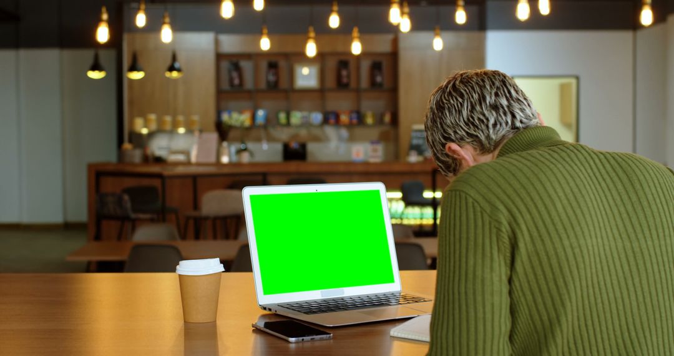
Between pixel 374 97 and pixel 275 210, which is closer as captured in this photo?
pixel 275 210

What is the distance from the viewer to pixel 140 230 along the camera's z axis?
4836 millimetres

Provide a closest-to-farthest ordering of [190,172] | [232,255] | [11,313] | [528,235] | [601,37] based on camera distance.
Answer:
1. [528,235]
2. [11,313]
3. [232,255]
4. [190,172]
5. [601,37]

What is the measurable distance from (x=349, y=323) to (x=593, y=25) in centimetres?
960

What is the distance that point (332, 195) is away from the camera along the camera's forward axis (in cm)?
201

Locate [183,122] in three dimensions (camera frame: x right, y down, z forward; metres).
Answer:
(-2.17, -0.78, 10.24)

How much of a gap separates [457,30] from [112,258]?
7515 millimetres

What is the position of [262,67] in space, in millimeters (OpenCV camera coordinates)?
(-1091, -1611, 10609)

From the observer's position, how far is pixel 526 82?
403 inches

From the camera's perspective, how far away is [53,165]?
1127 cm

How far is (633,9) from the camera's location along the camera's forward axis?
10.2 m

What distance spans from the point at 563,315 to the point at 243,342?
0.70m

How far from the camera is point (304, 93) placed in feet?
35.0

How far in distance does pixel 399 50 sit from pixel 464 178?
9224 mm

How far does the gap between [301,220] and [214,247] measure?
2.63m

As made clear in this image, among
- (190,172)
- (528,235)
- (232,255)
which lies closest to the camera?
(528,235)

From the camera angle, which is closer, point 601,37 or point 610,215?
point 610,215

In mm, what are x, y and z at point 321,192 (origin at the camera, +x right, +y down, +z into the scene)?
(-44, 39, 2002)

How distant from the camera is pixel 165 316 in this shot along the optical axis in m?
1.80

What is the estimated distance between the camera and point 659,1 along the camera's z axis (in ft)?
32.0

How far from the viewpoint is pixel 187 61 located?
10.2 meters

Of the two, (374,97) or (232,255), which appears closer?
(232,255)

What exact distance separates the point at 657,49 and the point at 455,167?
31.2 ft
